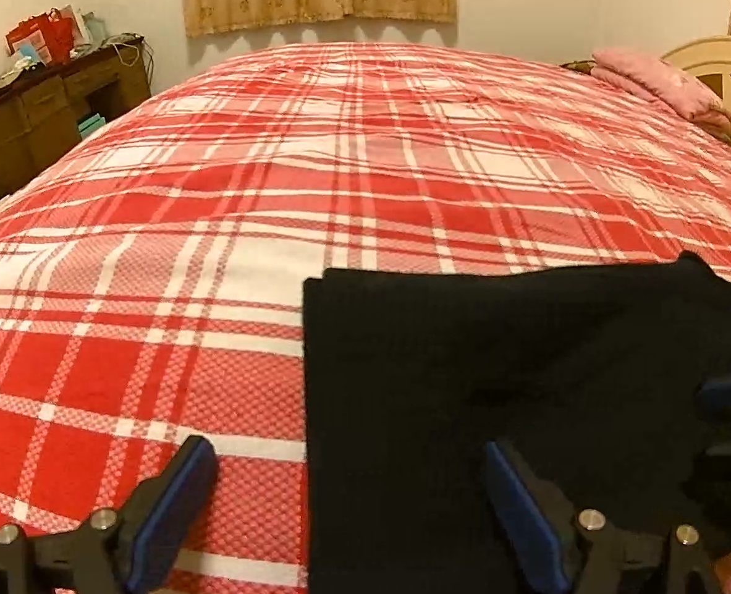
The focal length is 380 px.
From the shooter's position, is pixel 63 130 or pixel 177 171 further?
pixel 63 130

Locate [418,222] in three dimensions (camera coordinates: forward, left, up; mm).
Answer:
(208, -30, 42)

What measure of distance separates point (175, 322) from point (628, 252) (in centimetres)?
26.6

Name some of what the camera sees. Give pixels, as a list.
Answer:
- pink folded cloth (659, 81)
- brown dresser (41, 115)

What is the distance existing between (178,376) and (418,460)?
0.286 ft

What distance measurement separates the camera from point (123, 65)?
1.509 meters

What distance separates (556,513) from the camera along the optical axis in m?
0.070

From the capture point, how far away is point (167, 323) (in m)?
0.138

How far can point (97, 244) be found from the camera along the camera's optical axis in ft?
0.551

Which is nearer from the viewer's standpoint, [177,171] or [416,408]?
[416,408]

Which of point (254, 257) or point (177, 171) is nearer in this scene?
point (254, 257)

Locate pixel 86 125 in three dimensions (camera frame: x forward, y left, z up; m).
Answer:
(1.404, 1.396, 0.939)

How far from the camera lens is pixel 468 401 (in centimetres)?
11.7

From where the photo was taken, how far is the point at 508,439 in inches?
4.37

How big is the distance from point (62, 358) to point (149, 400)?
5.1cm

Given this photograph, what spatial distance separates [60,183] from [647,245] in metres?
0.479

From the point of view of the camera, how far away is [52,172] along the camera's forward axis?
10.93 inches

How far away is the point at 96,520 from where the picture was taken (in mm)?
57
